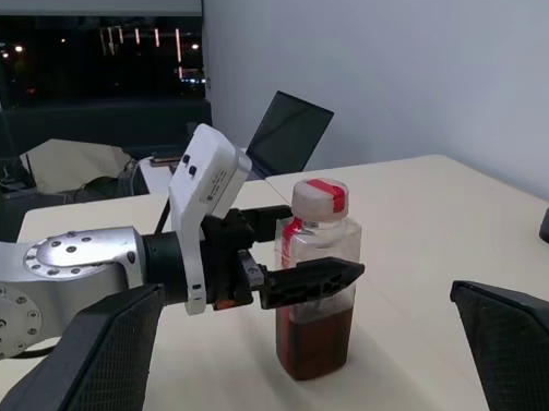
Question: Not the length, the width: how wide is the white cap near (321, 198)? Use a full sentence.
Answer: The breadth of the white cap near (321, 198) is about 3.4cm.

